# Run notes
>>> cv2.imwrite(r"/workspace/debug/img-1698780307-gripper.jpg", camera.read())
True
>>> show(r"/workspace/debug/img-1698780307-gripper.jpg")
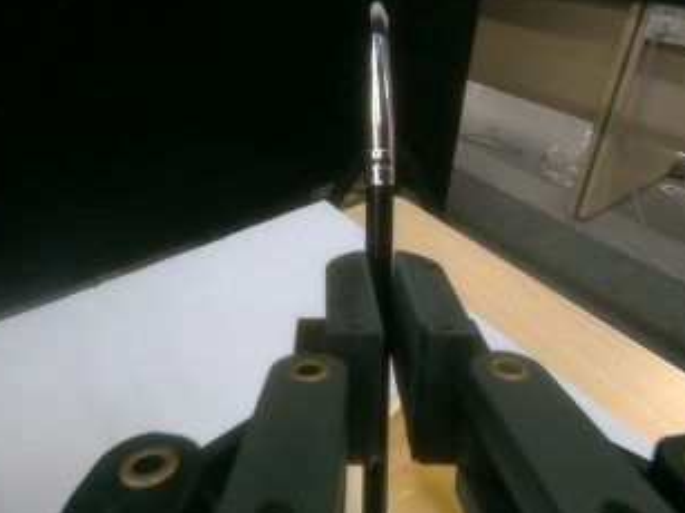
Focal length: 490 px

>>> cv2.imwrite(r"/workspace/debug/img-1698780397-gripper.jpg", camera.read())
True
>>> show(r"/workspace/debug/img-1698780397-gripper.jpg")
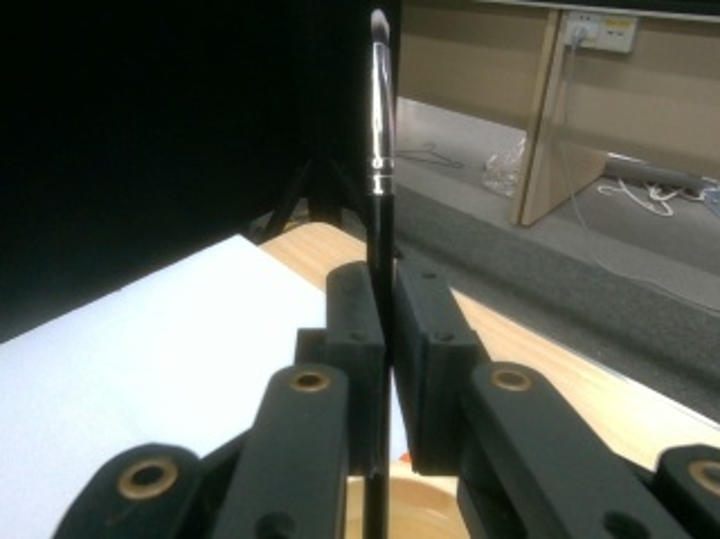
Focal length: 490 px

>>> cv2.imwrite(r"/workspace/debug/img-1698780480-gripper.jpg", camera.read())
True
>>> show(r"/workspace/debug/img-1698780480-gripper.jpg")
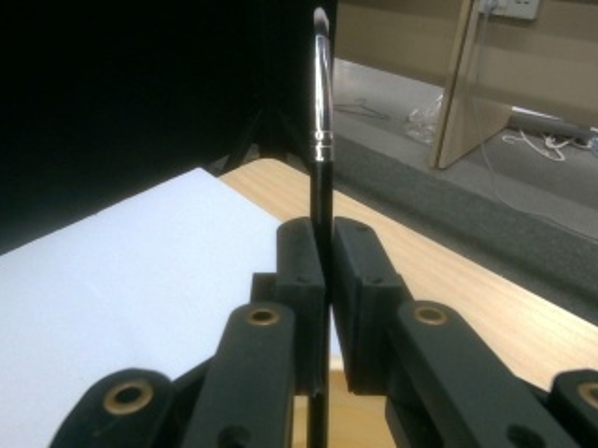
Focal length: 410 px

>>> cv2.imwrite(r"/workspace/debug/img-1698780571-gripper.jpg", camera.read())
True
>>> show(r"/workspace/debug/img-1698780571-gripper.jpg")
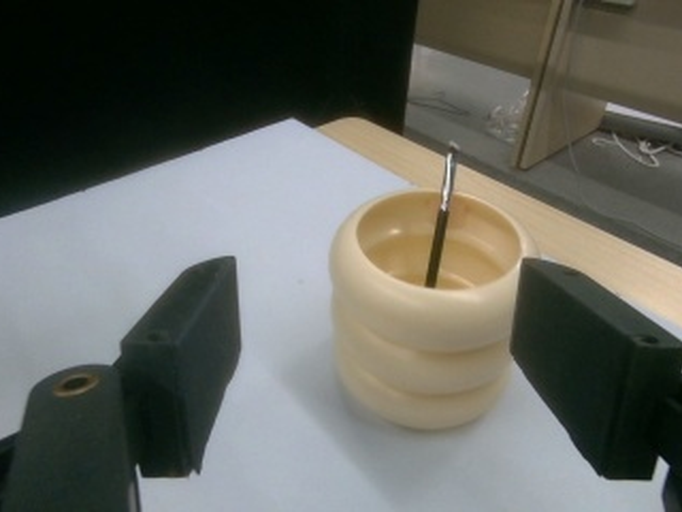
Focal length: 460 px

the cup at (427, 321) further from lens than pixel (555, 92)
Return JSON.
{"result": false}
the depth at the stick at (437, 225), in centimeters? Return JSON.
{"result_cm": 25.1}
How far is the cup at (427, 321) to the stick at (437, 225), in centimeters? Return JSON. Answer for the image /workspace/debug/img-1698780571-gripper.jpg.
{"result_cm": 7.3}
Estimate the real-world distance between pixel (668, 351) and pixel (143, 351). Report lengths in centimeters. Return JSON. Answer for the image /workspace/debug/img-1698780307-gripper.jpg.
{"result_cm": 158.5}
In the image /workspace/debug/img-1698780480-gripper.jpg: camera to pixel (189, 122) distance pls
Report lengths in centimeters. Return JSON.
{"result_cm": 117.0}
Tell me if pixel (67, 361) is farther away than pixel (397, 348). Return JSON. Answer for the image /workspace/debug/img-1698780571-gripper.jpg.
{"result": true}
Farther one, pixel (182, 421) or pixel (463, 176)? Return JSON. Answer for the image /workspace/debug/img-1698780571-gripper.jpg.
{"result": "pixel (463, 176)"}
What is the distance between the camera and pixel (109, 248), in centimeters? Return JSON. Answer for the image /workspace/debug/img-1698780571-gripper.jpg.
{"result_cm": 37.4}
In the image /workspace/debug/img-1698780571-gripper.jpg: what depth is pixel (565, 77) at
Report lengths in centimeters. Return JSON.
{"result_cm": 159.6}
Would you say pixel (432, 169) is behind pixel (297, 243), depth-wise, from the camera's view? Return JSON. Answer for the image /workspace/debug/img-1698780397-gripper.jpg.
{"result": true}
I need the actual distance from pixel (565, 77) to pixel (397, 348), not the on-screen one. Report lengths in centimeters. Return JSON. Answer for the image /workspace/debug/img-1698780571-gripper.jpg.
{"result_cm": 170.0}
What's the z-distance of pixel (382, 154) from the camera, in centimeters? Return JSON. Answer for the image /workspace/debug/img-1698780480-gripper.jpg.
{"result_cm": 187.3}
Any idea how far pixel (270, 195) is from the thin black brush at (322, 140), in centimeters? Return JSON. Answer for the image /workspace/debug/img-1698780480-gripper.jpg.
{"result_cm": 36.1}
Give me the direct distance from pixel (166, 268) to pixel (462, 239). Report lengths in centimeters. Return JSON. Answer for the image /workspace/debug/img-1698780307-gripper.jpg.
{"result_cm": 30.0}
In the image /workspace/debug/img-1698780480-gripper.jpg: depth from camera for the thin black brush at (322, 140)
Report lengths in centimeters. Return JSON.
{"result_cm": 8.8}
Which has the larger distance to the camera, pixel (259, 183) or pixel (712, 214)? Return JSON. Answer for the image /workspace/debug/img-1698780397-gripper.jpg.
{"result": "pixel (712, 214)"}
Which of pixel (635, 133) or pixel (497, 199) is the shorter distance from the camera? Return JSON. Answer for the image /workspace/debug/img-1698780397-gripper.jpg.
{"result": "pixel (635, 133)"}
